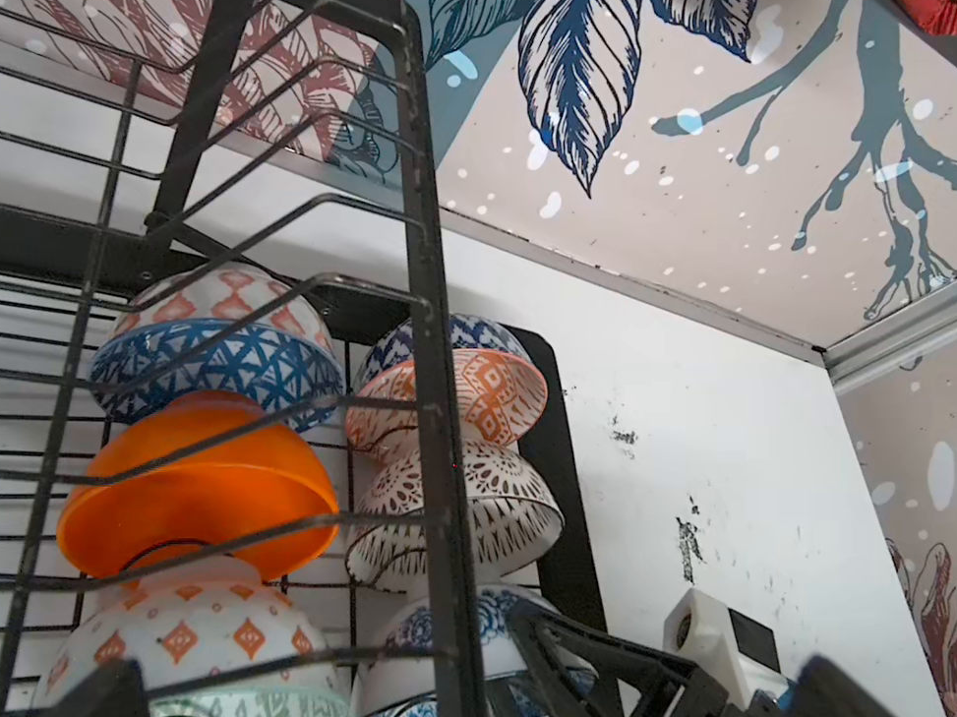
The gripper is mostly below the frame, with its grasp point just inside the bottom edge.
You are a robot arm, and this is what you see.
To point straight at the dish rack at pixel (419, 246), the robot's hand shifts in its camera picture up.
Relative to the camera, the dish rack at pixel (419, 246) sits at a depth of 18 cm.
